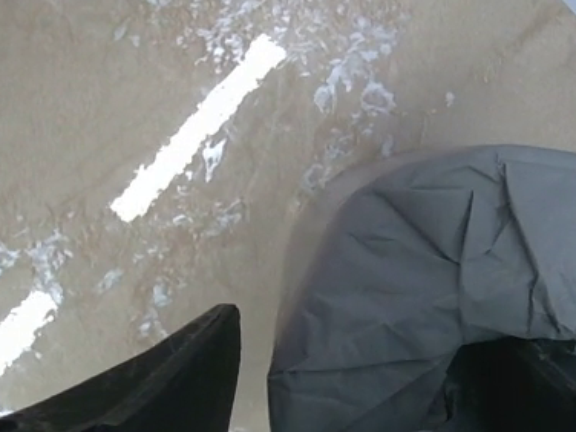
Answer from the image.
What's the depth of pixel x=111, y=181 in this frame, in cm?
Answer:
Maybe 22.2 centimeters.
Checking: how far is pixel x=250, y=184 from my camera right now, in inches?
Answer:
8.8 inches, roughly.
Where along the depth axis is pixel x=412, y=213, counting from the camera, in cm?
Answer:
Depth: 11.1 centimeters.
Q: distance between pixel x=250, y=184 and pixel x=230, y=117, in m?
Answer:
0.025 meters or so.
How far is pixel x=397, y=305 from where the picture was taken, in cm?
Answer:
10.9 centimeters or so.
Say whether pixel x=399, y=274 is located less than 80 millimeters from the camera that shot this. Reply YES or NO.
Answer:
NO.
